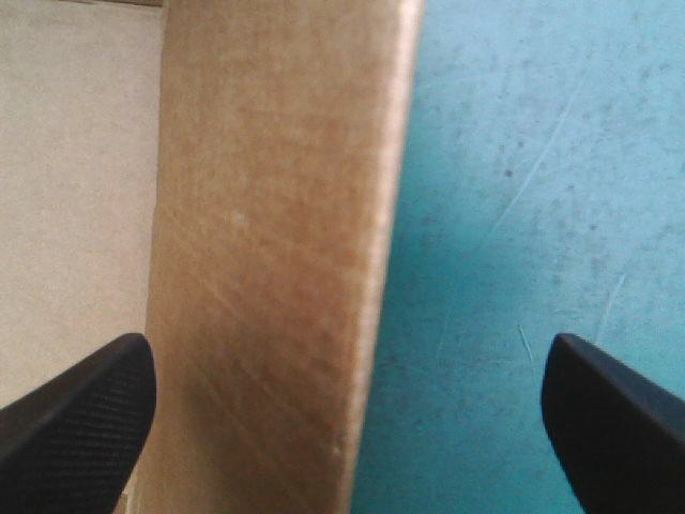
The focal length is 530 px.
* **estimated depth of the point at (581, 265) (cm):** 17.1
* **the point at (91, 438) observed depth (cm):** 9.5
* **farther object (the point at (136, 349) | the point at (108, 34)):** point at (108, 34)
